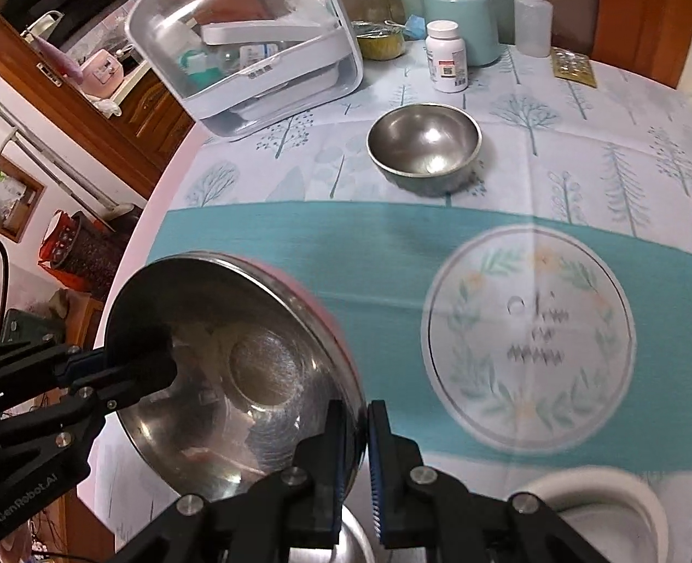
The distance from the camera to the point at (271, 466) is 142 mm.
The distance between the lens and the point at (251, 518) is 58 mm.
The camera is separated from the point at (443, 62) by 343 mm.
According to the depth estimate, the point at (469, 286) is 279 mm from the camera.
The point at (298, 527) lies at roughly 59 mm from the camera.
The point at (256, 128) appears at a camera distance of 456 mm.
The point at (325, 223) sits 351 mm from the camera.
